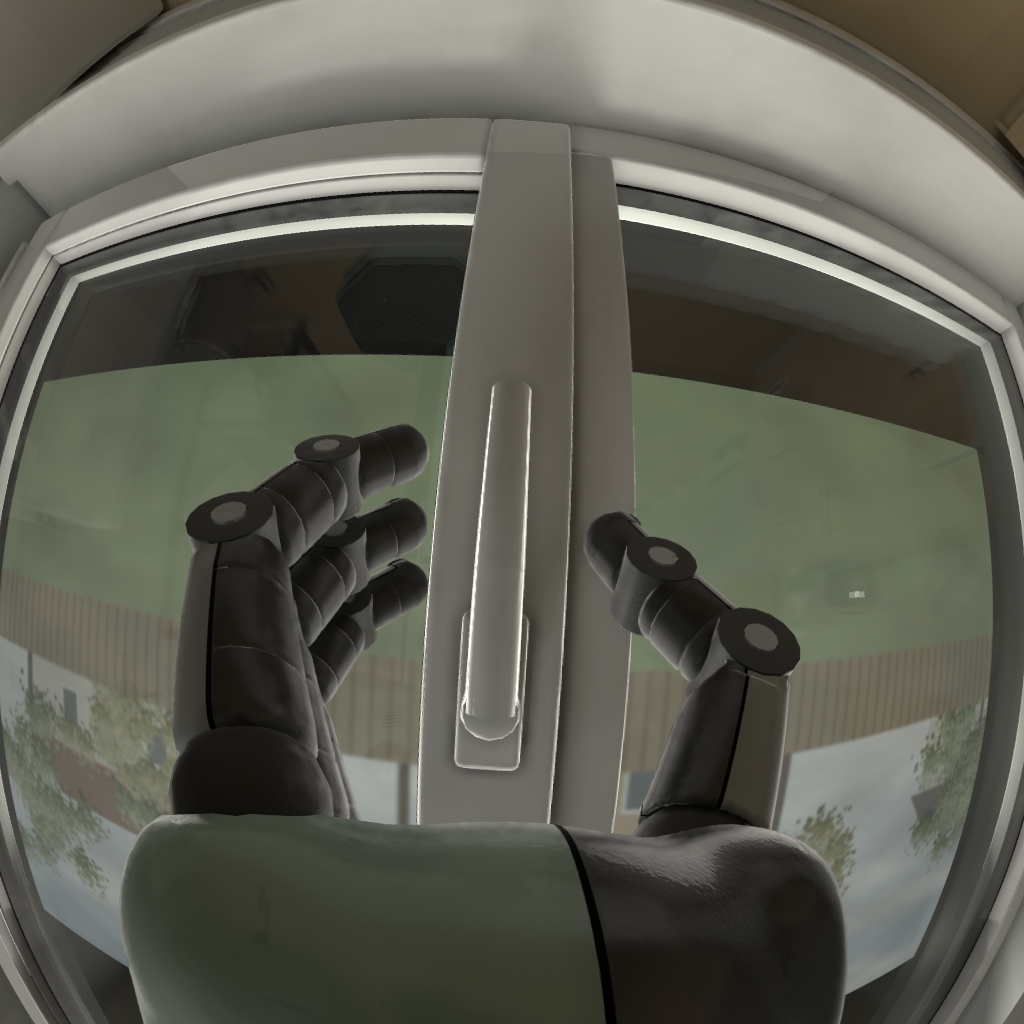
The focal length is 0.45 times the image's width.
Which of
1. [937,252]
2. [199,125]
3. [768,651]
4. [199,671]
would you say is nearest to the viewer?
[199,671]

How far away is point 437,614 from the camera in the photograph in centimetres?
19.4

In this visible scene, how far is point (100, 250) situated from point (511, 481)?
0.52m

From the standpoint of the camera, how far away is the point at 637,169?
11.85 inches

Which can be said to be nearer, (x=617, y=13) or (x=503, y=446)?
(x=503, y=446)

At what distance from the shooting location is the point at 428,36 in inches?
8.39

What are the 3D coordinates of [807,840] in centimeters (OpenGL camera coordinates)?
(157.9, -175.5, -163.6)

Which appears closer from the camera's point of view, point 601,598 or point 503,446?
point 503,446

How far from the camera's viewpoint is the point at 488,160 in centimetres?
25.6

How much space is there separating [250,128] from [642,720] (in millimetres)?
2121

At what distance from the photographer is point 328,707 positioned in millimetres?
1735

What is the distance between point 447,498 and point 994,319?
2.341 feet

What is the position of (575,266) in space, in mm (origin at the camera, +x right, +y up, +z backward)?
(40, 156, -261)

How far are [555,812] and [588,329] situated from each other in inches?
10.46

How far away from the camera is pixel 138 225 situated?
271 millimetres

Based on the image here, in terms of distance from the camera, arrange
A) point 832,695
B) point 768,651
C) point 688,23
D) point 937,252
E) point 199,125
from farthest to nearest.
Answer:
point 832,695, point 937,252, point 199,125, point 688,23, point 768,651

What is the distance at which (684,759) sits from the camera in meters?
0.07

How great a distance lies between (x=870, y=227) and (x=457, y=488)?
0.49 m

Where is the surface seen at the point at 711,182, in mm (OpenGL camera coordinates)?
(173, 285, -298)

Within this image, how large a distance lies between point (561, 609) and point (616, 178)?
35.7cm

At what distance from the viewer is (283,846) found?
0.03 metres

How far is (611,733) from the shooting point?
8.13 inches
